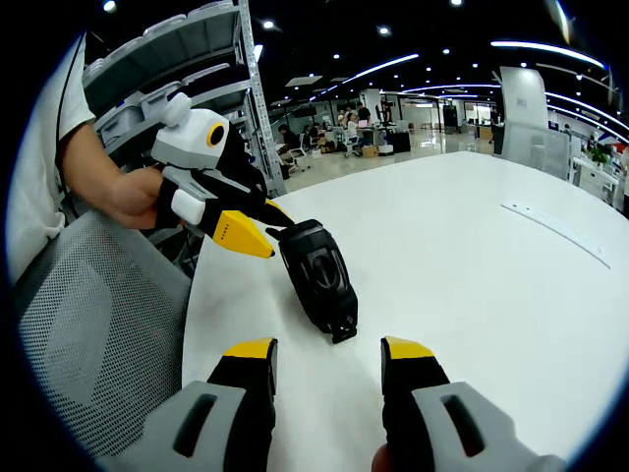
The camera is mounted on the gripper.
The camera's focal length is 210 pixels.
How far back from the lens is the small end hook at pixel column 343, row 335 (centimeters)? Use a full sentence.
The range from the camera to the small end hook at pixel column 343, row 335 is 16.5 cm.
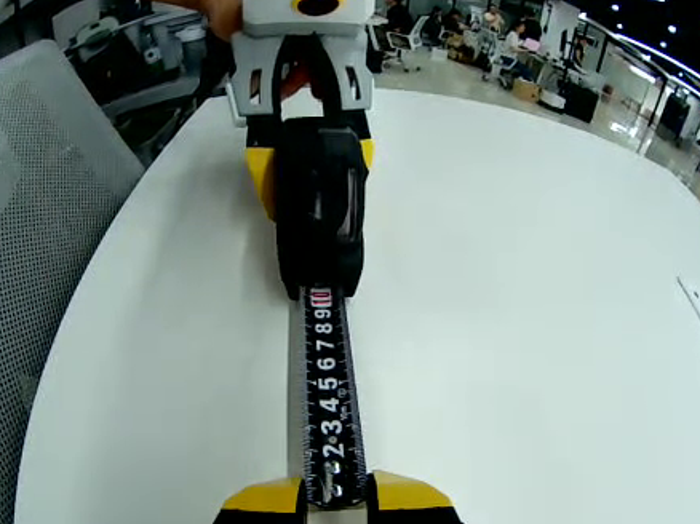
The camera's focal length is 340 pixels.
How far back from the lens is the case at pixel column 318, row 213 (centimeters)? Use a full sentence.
The range from the camera to the case at pixel column 318, row 213 is 15.9 cm.
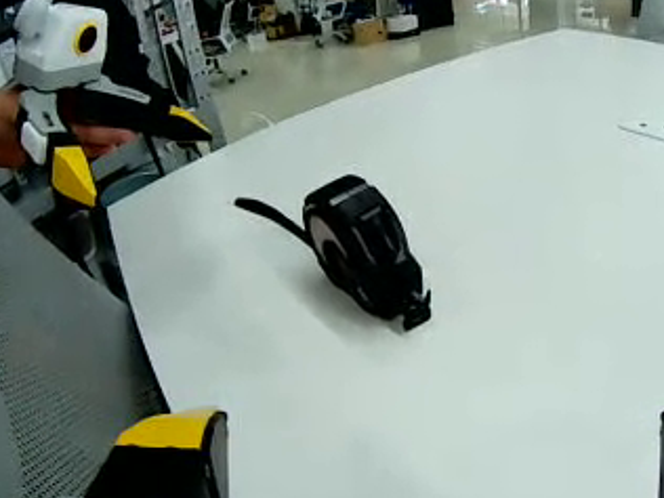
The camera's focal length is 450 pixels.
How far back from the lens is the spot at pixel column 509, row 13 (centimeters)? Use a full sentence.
The range from the camera to the spot at pixel column 509, row 13 is 408.3 cm.
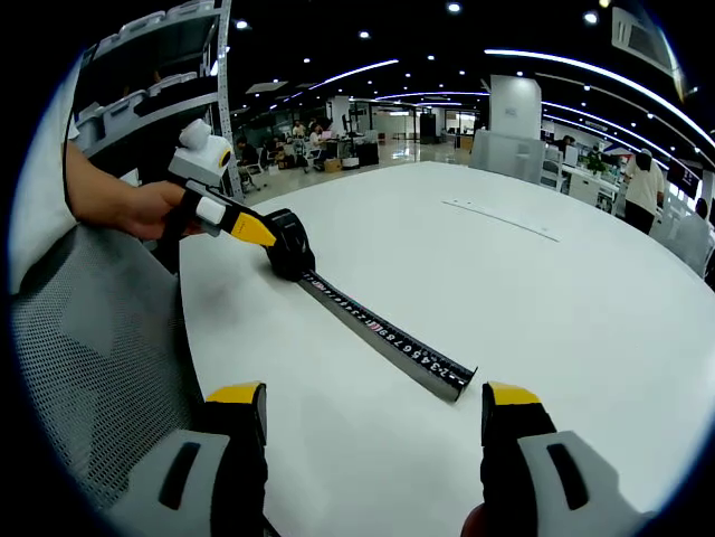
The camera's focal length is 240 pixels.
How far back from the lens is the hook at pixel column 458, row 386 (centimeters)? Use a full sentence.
The range from the camera to the hook at pixel column 458, row 386 is 15.6 cm.
